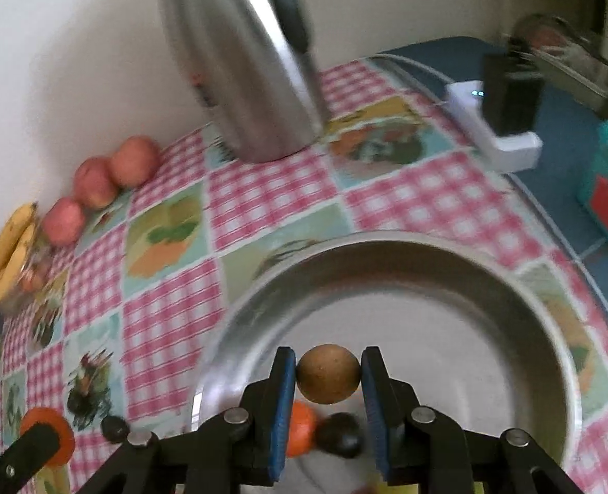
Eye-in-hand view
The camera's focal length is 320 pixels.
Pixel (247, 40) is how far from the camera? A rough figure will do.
9 inches or so.
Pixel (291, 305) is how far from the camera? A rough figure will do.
8 inches or so.
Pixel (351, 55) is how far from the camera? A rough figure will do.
16 inches or so.
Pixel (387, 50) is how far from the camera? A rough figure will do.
16 inches or so.
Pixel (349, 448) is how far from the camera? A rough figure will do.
6 inches or so.
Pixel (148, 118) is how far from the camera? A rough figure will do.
15 inches or so.
